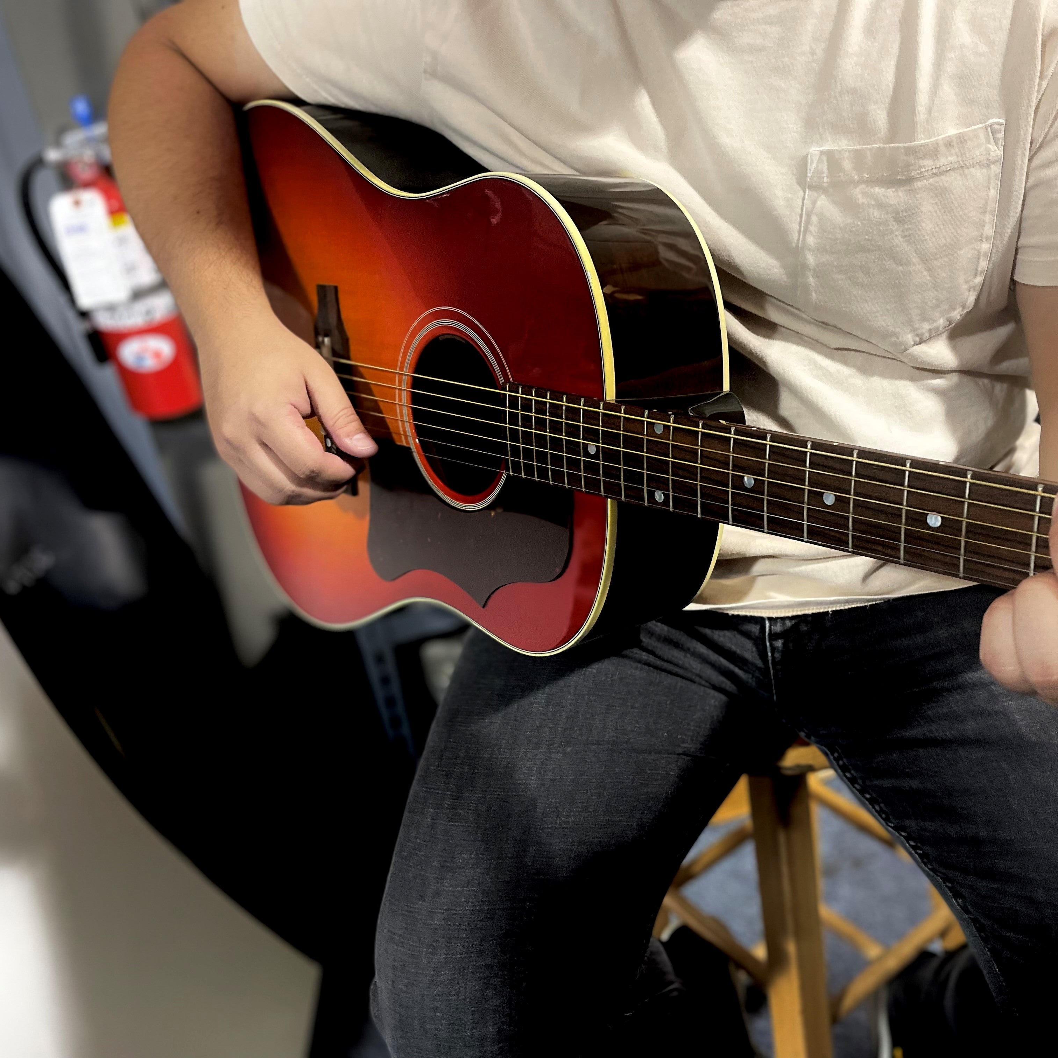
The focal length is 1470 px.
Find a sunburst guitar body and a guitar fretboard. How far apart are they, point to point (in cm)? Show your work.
Sunburst guitar body: pixel (485, 326), depth ~ 83.9 cm
Guitar fretboard: pixel (882, 504), depth ~ 67.0 cm
Offset across the image ~ 22.7 cm
Depth offset = 83.9 - 67.0 = 16.9 cm
Total distance = sqrt(offset across the image**2 + depth offset**2) = sqrt(22.7**2 + 16.9**2) = 28.3 cm
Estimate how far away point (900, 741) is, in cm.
80.9
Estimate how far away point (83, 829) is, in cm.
111.8
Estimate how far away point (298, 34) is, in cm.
93.7
